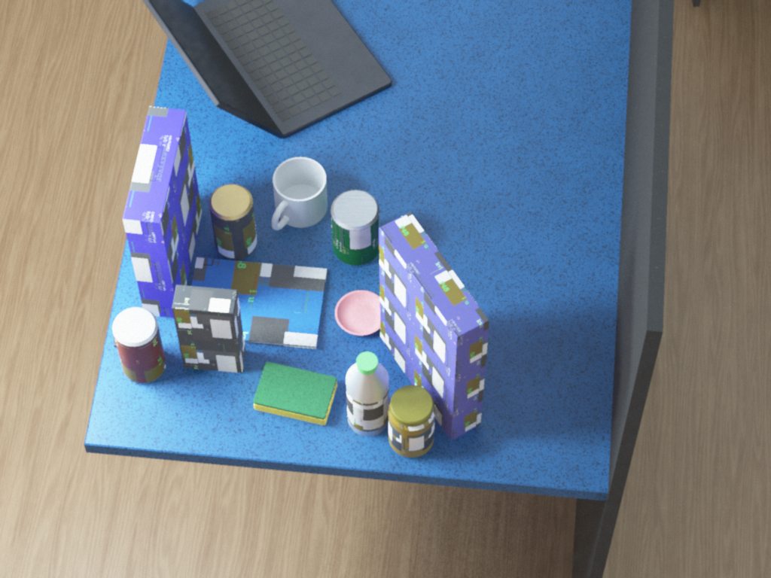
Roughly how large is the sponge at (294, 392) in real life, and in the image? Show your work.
Actual size ≈ 11.4 cm
Endpoints: (258, 384), (332, 401)
Size in the image = √((332 − 258)² + (401 − 384)²) = 76 px
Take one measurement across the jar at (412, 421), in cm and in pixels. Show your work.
Actual size ≈ 6.4 cm
Endpoints: (388, 421), (434, 421)
Size in the image = 434 − 388 = 46 px
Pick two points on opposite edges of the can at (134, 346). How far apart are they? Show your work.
Actual size ≈ 6.4 cm
Endpoints: (117, 350), (161, 340)
Size in the image = √((161 − 117)² + (350 − 340)²) = 45 px
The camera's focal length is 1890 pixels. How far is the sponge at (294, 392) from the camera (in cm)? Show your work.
Depth = focal length × actual size / size in the image = 1890 × 11.4 / 76 = 283.5 cm
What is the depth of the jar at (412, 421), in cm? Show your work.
Depth = focal length × actual size / size in the image = 1890 × 6.4 / 46 = 263.0 cm
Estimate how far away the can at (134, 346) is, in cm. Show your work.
Depth = focal length × actual size / size in the image = 1890 × 6.4 / 45 = 268.8 cm
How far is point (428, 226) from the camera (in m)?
2.988
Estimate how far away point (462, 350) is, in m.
2.570
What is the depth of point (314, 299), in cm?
291.0
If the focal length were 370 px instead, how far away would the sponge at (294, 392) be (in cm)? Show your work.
Depth = focal length × actual size / size in the image = 370 × 11.4 / 76 = 55.5 cm
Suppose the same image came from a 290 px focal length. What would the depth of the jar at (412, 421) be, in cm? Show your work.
Depth = focal length × actual size / size in the image = 290 × 6.4 / 46 = 40.3 cm
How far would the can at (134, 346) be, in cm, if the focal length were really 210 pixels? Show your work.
Depth = focal length × actual size / size in the image = 210 × 6.4 / 45 = 29.9 cm
